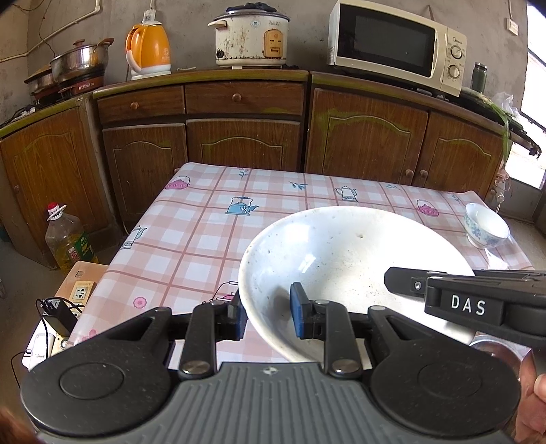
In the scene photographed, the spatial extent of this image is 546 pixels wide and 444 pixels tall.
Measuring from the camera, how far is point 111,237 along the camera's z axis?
0.991 metres

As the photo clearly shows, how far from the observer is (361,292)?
179 mm

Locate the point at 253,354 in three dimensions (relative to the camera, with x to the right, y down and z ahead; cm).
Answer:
(-2.1, 14.0, 27.2)

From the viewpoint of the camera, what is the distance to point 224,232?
436 mm

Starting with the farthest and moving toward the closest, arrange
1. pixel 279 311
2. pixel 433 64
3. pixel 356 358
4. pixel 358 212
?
pixel 433 64
pixel 358 212
pixel 279 311
pixel 356 358

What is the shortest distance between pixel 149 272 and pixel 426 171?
84.5 cm

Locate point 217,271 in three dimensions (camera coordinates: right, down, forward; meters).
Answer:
(-0.080, 0.056, 0.366)

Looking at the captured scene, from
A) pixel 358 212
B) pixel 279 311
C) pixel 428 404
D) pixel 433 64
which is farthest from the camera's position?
pixel 433 64

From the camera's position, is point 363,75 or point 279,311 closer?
point 279,311

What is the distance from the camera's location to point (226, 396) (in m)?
0.050

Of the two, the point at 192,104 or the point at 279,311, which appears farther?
the point at 192,104

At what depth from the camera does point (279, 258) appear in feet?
0.565

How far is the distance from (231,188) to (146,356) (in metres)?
0.511

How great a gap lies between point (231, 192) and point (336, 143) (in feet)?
1.263

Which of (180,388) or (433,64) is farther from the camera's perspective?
(433,64)

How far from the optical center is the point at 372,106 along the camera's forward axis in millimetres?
637

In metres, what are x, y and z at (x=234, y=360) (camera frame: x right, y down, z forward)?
(-0.042, 0.144, 0.263)

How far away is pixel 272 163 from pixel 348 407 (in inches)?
31.40

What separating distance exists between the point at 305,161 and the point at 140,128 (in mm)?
577

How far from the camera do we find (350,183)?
1.976 ft

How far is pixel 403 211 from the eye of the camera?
1.715 feet

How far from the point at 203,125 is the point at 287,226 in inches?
26.94

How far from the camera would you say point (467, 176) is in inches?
27.68
